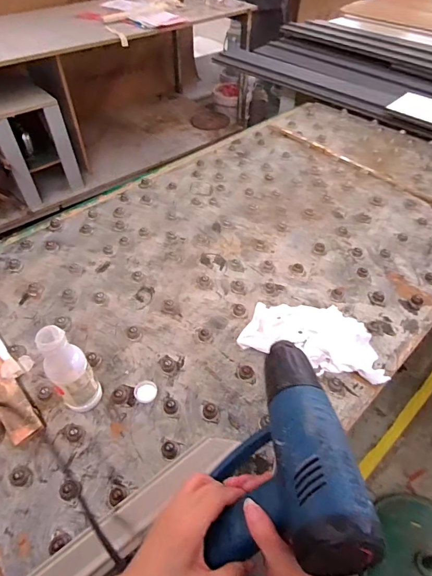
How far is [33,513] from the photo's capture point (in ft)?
1.77

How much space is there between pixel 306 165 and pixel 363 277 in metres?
0.43

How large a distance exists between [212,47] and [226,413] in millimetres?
2610

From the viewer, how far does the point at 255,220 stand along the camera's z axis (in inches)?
36.83

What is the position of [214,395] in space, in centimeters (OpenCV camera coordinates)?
(-0.3, 18.8, 65.4)

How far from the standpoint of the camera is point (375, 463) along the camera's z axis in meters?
1.21

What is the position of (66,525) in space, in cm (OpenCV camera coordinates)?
(-21.2, 33.7, 53.1)

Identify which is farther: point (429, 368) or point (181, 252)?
point (429, 368)

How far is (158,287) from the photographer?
0.80 m

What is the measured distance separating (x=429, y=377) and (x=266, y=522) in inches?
49.07

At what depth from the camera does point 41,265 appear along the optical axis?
82.5 centimetres

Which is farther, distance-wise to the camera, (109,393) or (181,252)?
(181,252)

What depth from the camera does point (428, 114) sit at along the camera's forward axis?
114.9cm

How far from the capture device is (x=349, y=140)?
1.15 m

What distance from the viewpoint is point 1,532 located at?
0.53m

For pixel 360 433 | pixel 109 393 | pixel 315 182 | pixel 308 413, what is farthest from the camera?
pixel 360 433

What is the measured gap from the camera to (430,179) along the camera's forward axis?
1.01 meters

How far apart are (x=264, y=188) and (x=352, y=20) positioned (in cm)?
134.4

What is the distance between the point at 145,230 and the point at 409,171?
750mm

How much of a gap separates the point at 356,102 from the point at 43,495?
143.7 centimetres

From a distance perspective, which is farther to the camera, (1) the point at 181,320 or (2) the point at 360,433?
(2) the point at 360,433

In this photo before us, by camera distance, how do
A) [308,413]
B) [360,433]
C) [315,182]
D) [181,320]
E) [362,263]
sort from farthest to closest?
[360,433], [315,182], [362,263], [181,320], [308,413]

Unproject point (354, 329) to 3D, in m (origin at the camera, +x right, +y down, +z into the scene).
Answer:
(0.267, 0.081, 0.720)
